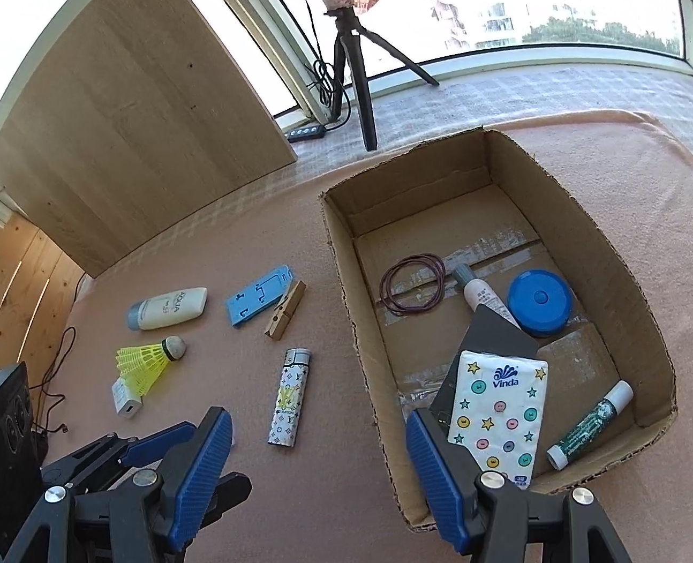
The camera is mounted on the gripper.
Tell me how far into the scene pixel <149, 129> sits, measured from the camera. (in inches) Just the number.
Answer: 15.4
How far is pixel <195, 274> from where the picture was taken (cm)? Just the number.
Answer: 40.4
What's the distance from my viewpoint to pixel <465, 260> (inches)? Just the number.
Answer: 10.0
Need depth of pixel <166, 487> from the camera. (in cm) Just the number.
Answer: 6.2
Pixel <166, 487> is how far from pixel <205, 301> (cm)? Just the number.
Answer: 32.5
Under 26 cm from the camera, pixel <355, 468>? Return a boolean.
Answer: true
